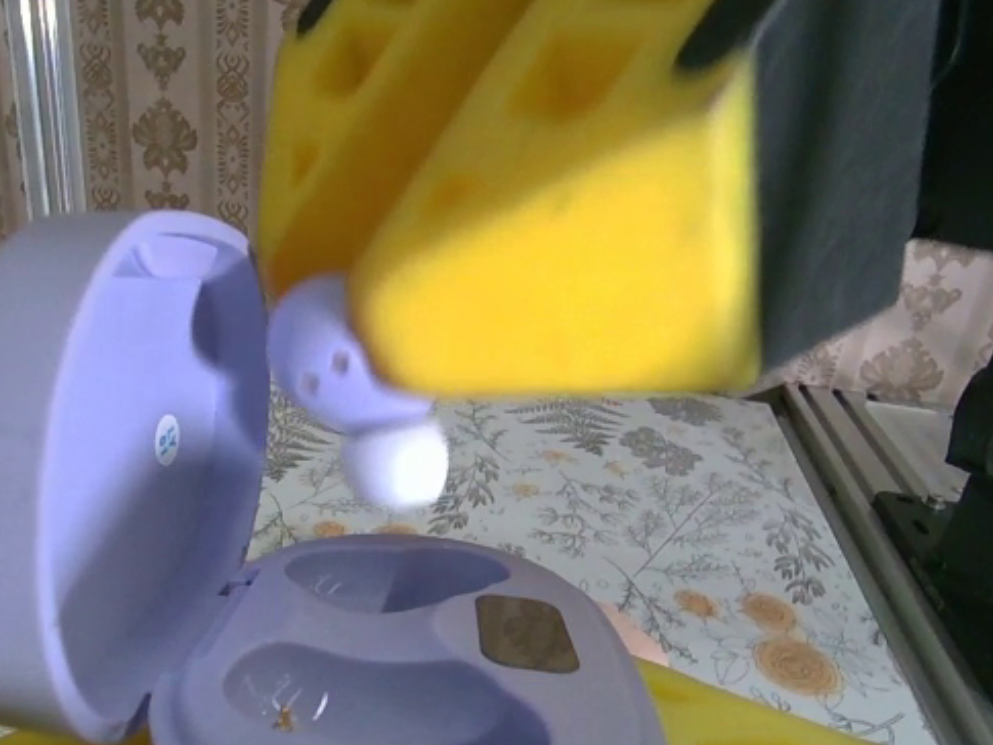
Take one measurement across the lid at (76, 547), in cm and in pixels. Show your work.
Physical span ≈ 3.7 cm
Edge pixels: (49, 729), (128, 215)
Span in pixels = √((128 − 49)² + (729 − 215)²) = 520 px
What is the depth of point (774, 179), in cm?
6.6
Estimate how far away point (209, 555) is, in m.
0.09
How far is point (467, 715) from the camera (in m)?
0.06
